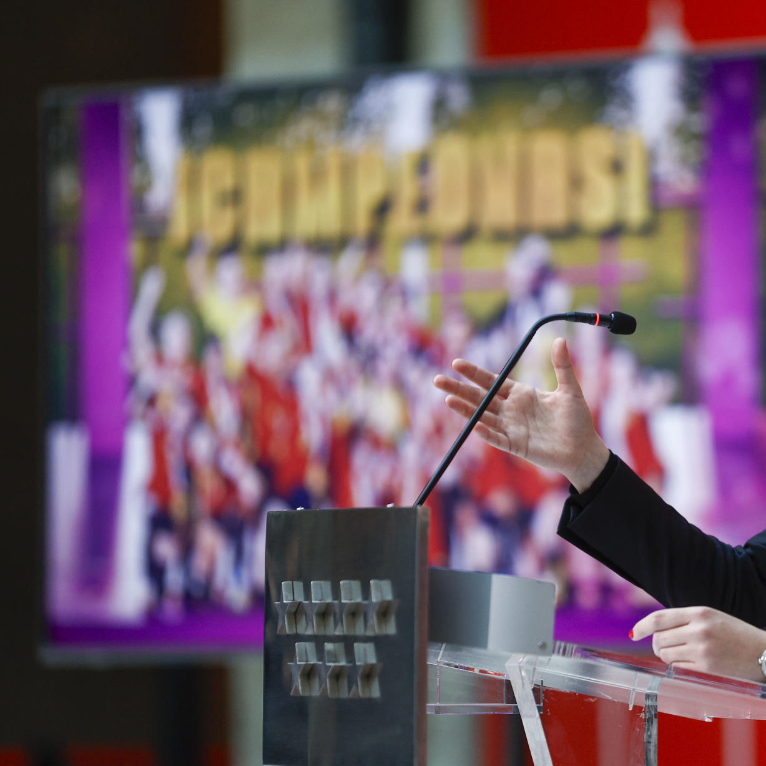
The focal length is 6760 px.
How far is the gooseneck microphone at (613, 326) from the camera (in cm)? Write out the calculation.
Edge pixels: (414, 502), (636, 321)
True size across the line of sight: about 26.1 cm
Apparent size = sqrt((636 - 414)^2 + (502 - 321)^2) = 286 px
Depth = focal length * true size / apparent size = 6760 * 26.1 / 286 = 616.9 cm
